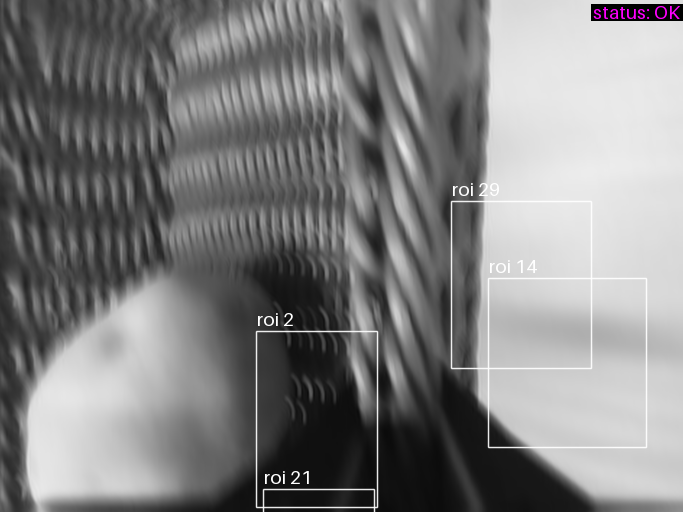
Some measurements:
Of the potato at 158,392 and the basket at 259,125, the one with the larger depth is the basket.
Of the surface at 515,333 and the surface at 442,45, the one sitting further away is the surface at 515,333.
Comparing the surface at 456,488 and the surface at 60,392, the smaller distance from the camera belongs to the surface at 456,488.
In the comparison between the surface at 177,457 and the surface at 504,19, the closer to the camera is the surface at 177,457.
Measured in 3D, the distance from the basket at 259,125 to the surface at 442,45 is 11.3 cm.
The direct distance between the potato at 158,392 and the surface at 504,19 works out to 25.1 cm.
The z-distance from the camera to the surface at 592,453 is 24.6 cm.
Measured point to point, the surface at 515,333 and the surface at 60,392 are 18.6 cm apart.
